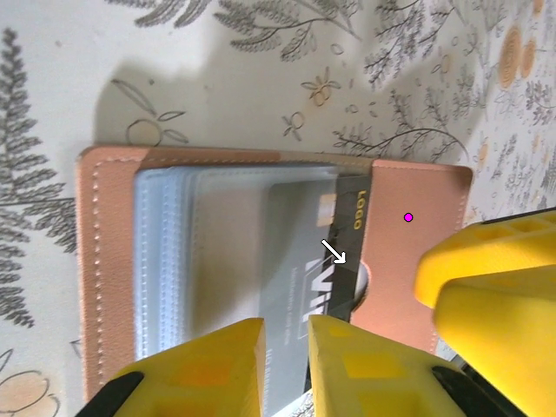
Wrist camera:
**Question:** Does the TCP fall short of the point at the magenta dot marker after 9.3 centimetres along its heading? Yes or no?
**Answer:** No

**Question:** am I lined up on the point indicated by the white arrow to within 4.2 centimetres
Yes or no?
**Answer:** Yes

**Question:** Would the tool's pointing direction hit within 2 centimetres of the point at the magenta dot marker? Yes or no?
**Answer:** No

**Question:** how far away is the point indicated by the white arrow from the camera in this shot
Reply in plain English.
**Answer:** 12.9 centimetres.

